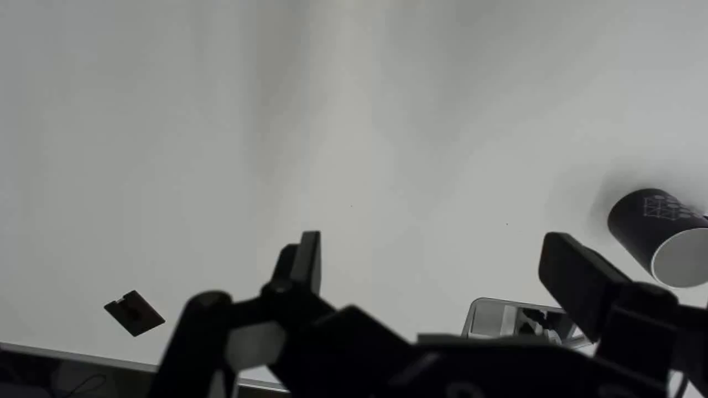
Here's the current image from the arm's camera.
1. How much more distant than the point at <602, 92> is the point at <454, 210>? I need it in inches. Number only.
3.3
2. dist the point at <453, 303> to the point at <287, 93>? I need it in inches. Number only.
15.6
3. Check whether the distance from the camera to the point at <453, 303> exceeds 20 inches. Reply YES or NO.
YES.
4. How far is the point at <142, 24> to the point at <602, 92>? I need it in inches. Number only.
21.7
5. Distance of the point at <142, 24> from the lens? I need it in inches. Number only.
19.2
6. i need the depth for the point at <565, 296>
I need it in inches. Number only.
5.7
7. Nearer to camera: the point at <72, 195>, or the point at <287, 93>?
point at <287, 93>
